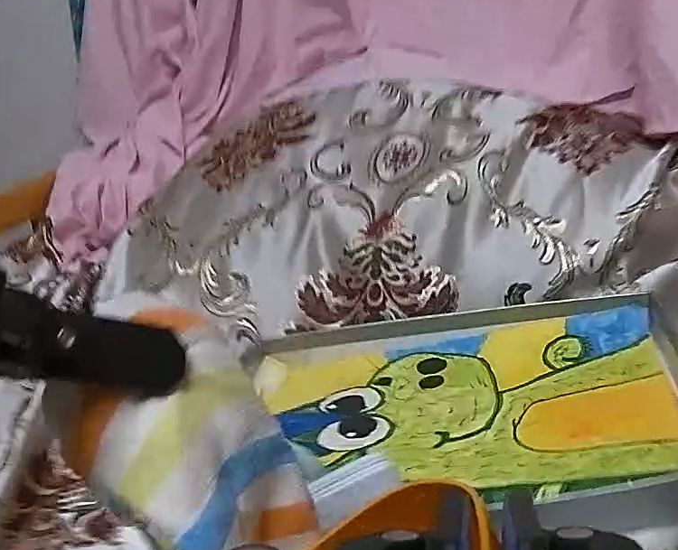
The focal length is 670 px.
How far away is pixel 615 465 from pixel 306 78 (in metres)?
0.66

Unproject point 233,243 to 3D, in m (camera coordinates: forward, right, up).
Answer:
(0.658, -0.105, 0.032)

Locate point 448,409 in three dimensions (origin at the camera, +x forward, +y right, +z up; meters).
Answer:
(0.477, 0.079, -0.098)

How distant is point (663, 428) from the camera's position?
1.247 ft

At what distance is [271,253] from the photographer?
25.31 inches

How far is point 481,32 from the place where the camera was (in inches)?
36.80

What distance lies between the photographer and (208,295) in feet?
2.08

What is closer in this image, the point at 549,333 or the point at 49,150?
the point at 549,333

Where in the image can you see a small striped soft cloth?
(205,449)

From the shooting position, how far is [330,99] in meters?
0.78

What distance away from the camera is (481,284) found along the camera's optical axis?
576mm

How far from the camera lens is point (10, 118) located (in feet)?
4.57

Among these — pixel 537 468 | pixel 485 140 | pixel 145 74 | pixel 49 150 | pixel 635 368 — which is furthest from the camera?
pixel 49 150

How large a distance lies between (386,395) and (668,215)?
311 mm

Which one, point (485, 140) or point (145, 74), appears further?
point (145, 74)

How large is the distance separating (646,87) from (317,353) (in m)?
0.44

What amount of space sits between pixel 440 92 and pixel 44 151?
1.01 meters

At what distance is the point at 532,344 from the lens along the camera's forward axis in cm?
52.1
